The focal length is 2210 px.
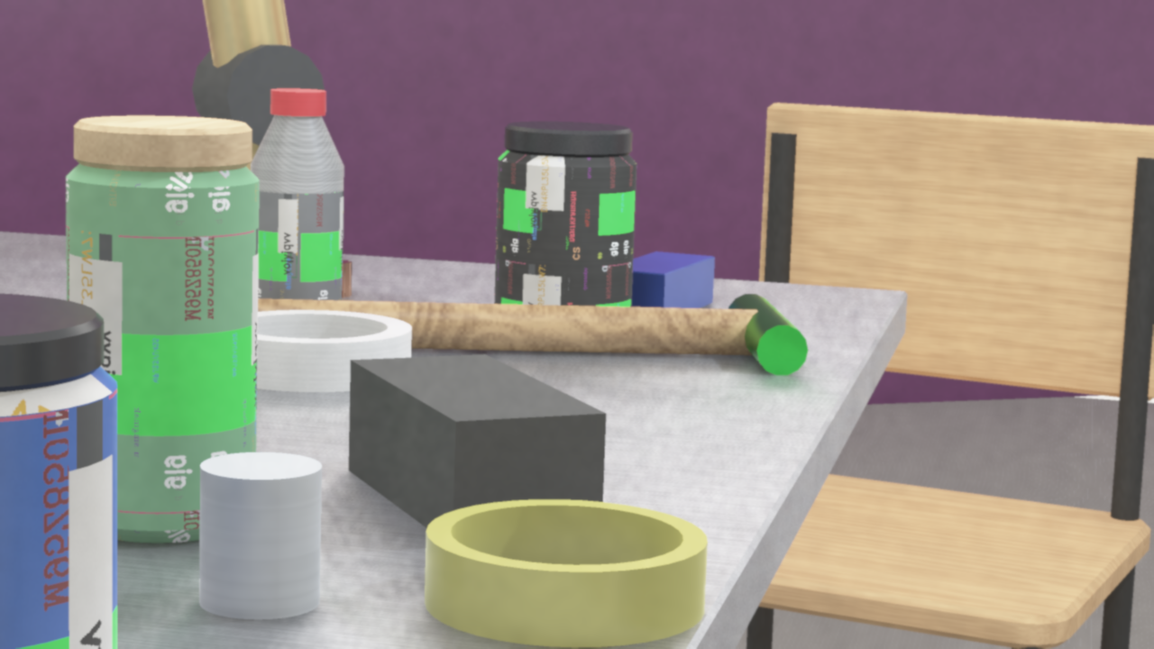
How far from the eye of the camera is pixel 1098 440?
4.818 m

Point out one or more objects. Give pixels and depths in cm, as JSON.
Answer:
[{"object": "bottle", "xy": [299, 201], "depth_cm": 119.3}]

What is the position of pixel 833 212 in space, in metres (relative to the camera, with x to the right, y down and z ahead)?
(0.267, -0.117, 2.293)

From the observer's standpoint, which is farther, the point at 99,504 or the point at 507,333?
the point at 507,333

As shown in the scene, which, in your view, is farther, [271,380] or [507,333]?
[507,333]

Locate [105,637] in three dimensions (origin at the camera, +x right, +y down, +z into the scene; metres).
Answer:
(-0.130, 0.087, 0.610)

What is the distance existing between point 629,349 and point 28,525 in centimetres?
63.4

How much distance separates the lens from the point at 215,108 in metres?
1.403

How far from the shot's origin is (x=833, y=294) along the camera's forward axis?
1.445 meters

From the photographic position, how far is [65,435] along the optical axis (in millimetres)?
583

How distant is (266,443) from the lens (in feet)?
3.102

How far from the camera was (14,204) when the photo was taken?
440.6 cm

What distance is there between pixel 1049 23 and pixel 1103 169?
306.2 centimetres

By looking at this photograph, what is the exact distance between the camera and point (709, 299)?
54.25 inches

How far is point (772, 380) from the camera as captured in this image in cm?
113.2

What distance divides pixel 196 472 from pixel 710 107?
4.155 metres

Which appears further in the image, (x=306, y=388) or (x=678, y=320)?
(x=678, y=320)

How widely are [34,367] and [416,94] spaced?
4103 mm
